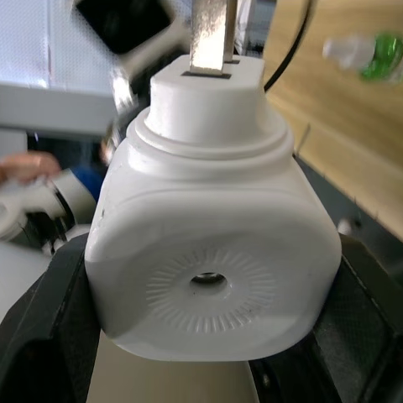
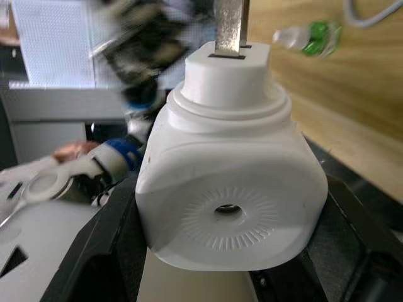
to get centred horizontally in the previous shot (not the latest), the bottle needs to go left.
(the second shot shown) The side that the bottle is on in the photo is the right.
